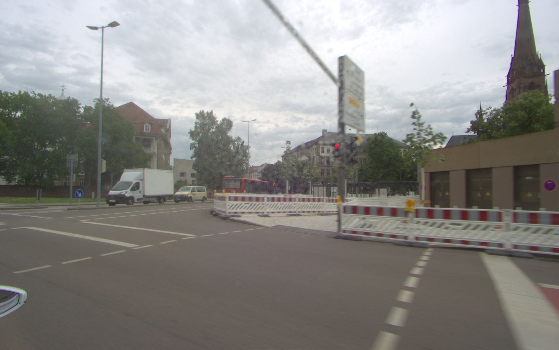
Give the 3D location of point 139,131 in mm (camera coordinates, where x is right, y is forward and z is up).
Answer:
(-29683, 60429, 9814)

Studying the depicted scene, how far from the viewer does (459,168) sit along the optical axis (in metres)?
20.0

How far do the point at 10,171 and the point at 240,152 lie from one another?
45.6 meters

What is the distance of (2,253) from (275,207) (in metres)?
20.8

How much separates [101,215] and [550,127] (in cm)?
7521

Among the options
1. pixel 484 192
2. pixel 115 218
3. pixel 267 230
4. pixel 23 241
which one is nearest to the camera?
pixel 23 241

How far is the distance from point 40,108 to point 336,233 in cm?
6227

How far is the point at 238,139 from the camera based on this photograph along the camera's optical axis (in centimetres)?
7538

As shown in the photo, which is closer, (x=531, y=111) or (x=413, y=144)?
(x=413, y=144)

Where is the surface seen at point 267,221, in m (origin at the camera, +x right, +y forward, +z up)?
(-0.55, 12.89, -1.80)

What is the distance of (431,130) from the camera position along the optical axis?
14328 millimetres

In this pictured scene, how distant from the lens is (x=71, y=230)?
31.9ft

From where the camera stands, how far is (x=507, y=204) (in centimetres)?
1706

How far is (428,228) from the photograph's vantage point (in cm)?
1117

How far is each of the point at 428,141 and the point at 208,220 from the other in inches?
444

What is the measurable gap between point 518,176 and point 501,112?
49305 millimetres

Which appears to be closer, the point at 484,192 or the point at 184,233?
the point at 184,233

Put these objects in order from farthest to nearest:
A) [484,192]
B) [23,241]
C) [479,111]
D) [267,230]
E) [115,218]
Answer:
[479,111], [484,192], [115,218], [267,230], [23,241]

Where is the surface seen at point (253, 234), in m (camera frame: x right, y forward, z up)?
(-0.90, 9.67, -1.76)

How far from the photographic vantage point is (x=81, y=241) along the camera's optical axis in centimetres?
777

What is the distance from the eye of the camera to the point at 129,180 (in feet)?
81.5

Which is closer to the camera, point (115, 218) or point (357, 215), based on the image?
point (357, 215)

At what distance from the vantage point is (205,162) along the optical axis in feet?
253
